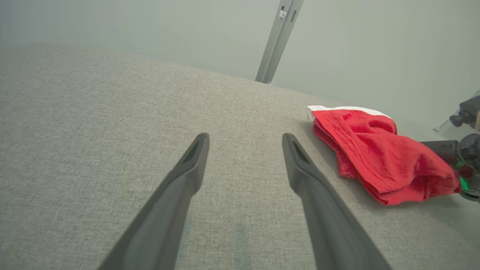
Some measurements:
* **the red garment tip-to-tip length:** 172mm
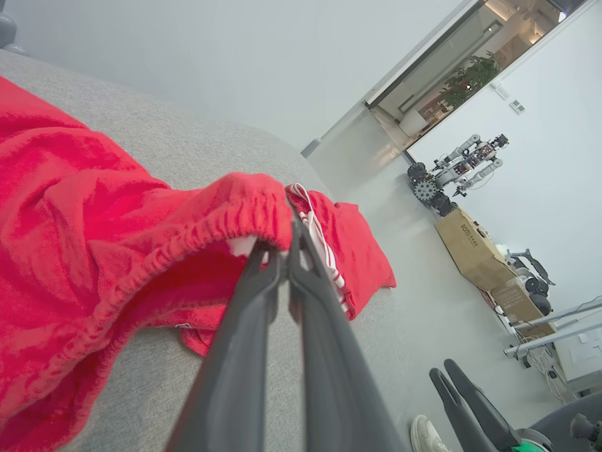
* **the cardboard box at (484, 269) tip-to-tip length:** 660mm
